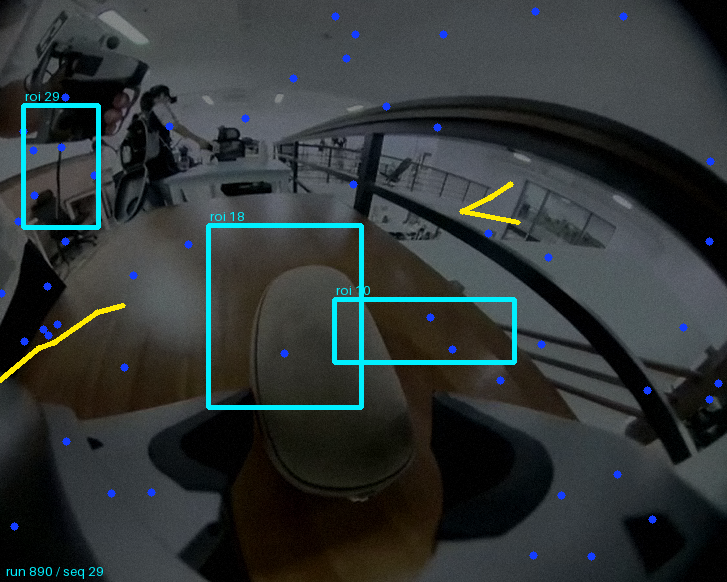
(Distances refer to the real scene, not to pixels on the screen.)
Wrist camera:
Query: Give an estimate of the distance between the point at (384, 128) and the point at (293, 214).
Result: roughly 35 cm
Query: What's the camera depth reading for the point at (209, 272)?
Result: roughly 20 cm
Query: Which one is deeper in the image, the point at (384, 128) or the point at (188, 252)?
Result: the point at (384, 128)
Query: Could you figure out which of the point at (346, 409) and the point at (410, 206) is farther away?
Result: the point at (410, 206)
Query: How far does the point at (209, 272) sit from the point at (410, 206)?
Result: roughly 43 cm
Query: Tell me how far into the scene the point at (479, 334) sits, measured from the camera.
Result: roughly 20 cm
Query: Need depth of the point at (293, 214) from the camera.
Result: roughly 41 cm
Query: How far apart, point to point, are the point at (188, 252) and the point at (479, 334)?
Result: roughly 40 cm
